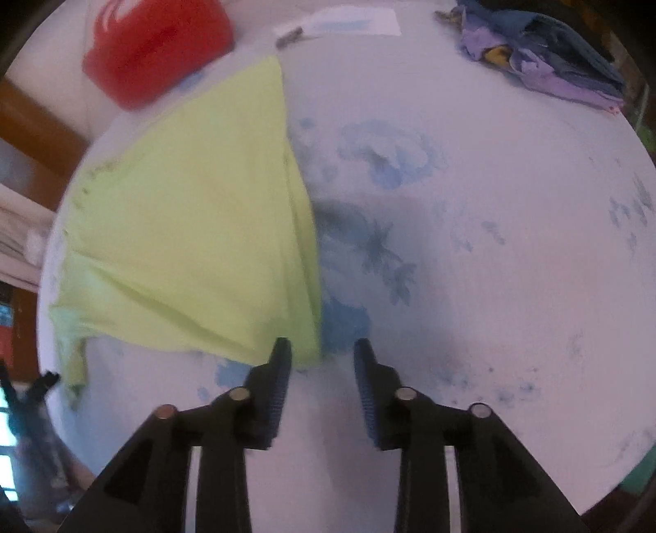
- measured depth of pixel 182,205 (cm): 22
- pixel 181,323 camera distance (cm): 19
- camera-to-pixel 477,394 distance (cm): 12
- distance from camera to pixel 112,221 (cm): 27
